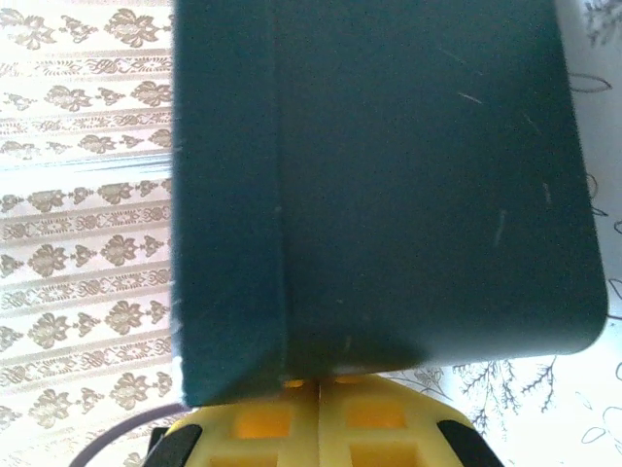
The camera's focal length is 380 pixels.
Checking: how far is the point at <96, 275> from my camera right now? Use a full sentence.

From where the picture was taken, the point at <96, 275> is about 77.7 cm away.

Checking: how far is the point at <431, 40> from my camera right now? Use a full sentence.

The camera sees the point at <431, 40> at a depth of 7.0 cm.

Which one is deeper in the image, the point at <268, 79> or the point at <92, 90>? Use a full sentence.

Out of the point at <92, 90> and the point at <268, 79>, the one further from the camera is the point at <92, 90>.

which one closer to camera, the point at <565, 279> or the point at <82, 32>? Use a full sentence.

Of the point at <565, 279> and the point at <82, 32>, the lower depth value goes to the point at <565, 279>.

From the camera, how far is the point at <280, 317>? Use a full sentence.

Looking through the camera, the point at <280, 317> is about 6.1 cm away.

